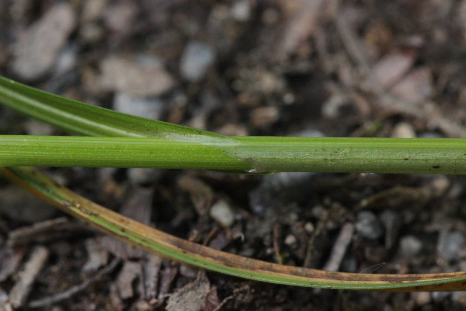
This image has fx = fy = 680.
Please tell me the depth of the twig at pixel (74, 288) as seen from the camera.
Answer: 2.6 inches
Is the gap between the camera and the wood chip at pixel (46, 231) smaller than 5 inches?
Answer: Yes
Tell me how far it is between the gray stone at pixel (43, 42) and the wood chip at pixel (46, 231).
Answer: 1.0 inches
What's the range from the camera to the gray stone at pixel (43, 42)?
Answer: 3.2 inches
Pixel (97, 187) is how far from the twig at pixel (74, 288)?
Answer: 0.4 inches
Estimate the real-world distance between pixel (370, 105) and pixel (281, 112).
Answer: 0.4 inches
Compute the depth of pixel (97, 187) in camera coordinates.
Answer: 2.8 inches
